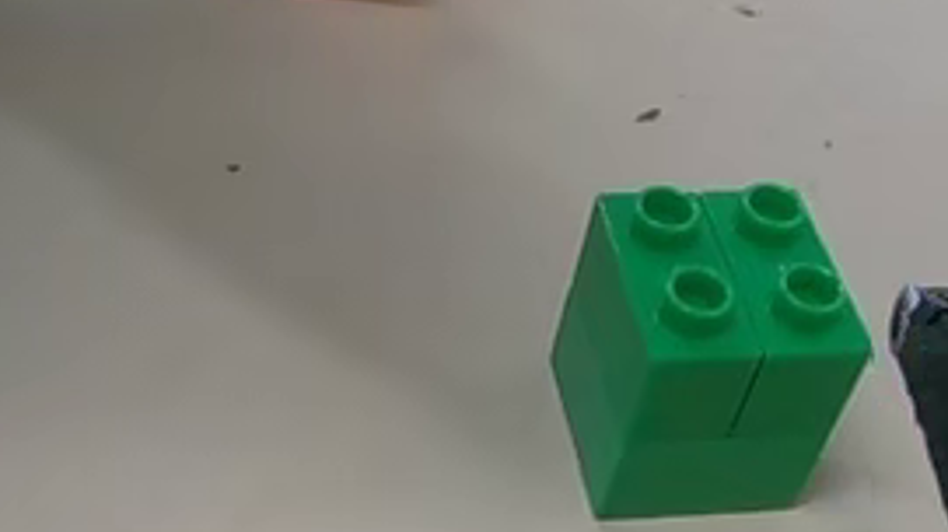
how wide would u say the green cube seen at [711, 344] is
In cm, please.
Roughly 4.0 centimeters.
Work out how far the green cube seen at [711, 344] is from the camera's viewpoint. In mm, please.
Roughly 153 millimeters.
